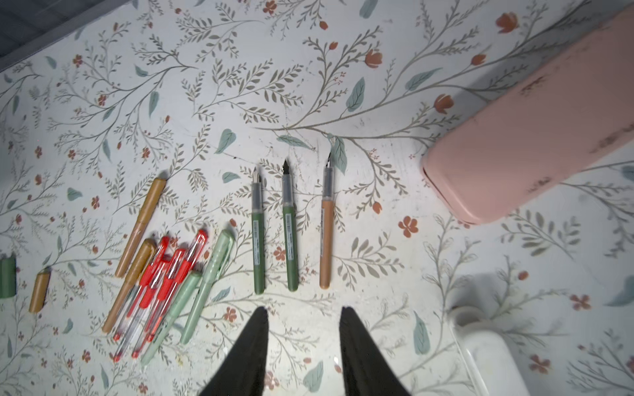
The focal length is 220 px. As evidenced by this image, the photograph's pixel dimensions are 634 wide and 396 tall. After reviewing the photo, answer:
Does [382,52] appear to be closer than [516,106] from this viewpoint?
No

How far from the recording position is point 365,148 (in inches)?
8.34

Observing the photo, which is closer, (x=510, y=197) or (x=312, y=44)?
(x=510, y=197)

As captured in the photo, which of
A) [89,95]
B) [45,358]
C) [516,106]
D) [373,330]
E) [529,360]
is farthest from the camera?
[45,358]

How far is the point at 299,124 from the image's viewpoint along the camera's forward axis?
0.230 m

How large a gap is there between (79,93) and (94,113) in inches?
1.69

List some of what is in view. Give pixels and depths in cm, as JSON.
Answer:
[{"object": "pink case", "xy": [532, 137], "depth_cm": 15.2}]

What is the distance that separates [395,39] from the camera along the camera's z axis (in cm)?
20.5

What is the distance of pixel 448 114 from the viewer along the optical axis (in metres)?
0.193

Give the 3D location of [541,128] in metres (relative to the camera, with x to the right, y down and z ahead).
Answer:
(0.160, -0.042, 0.151)

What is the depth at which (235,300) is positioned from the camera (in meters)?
0.249

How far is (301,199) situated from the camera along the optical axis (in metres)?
0.229

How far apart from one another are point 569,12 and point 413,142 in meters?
0.141

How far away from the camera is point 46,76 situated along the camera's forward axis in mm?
334

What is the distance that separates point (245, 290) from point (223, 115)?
18.6cm

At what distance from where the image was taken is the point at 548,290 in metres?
0.173

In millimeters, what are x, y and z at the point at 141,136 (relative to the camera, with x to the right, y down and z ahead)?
(-213, -70, 285)

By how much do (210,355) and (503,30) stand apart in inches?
16.28
